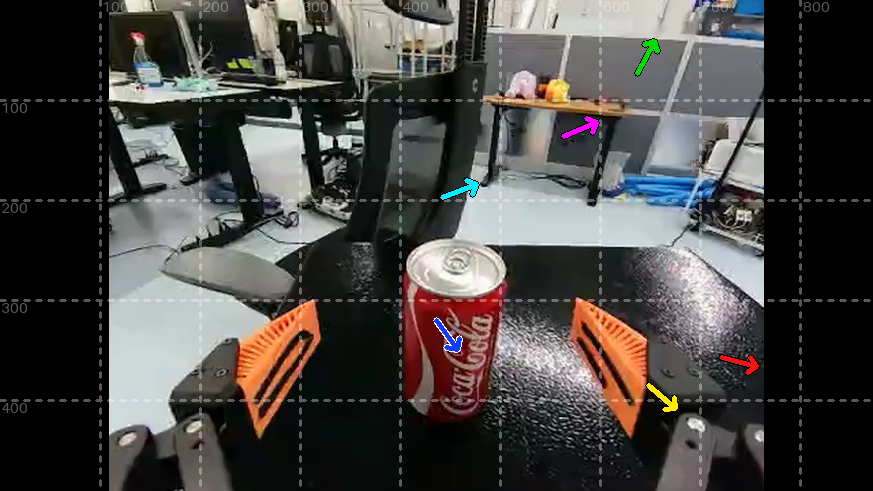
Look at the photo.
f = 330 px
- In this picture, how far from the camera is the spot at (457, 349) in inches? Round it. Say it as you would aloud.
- Seven inches
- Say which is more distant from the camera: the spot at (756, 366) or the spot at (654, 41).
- The spot at (654, 41)
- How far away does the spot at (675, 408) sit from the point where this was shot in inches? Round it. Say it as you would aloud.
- Four inches
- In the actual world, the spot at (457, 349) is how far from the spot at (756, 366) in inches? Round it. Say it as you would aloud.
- Ten inches
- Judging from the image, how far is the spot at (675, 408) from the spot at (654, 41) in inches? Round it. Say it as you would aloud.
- One hundred twenty-one inches
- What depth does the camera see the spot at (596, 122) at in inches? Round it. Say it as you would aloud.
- One hundred four inches
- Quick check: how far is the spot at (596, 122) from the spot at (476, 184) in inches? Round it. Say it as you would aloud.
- Forty-four inches
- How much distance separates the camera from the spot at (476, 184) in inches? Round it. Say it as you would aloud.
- One hundred thirteen inches
